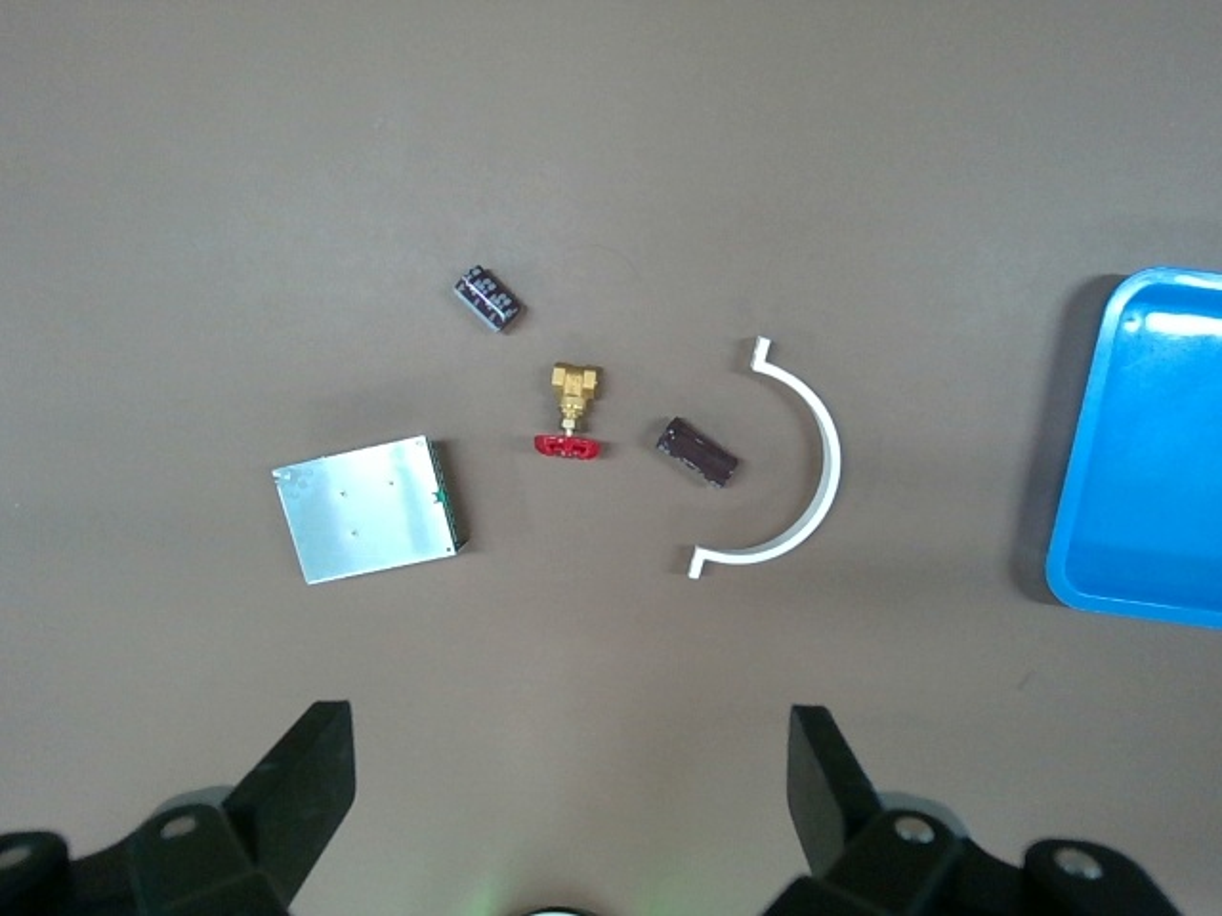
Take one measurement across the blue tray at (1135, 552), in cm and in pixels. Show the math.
Actual span ~ 25.9 cm
Opposite edges: (1134, 275), (1134, 615)
Span in the image = 615 - 275 = 340 px
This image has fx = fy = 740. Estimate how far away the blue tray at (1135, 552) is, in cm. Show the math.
Distance from the camera = focal length * actual span / span in the image = 740 * 25.9 / 340 = 56.4 cm
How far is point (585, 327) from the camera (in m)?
0.592
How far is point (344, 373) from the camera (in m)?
0.609
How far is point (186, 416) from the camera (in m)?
0.622
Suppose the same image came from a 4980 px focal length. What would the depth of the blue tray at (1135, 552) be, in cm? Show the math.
Distance from the camera = focal length * actual span / span in the image = 4980 * 25.9 / 340 = 379.4 cm
